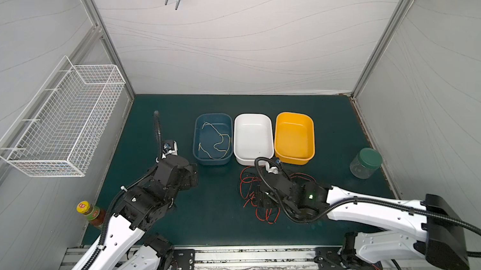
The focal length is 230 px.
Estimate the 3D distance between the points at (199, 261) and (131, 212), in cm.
40.1
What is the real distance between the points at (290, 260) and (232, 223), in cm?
22.3
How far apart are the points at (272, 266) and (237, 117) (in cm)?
57.5
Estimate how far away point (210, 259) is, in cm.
76.0
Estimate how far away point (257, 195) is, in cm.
60.8
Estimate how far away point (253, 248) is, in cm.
78.0
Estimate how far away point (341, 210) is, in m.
0.507
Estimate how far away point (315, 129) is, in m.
1.016
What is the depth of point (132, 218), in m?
0.470
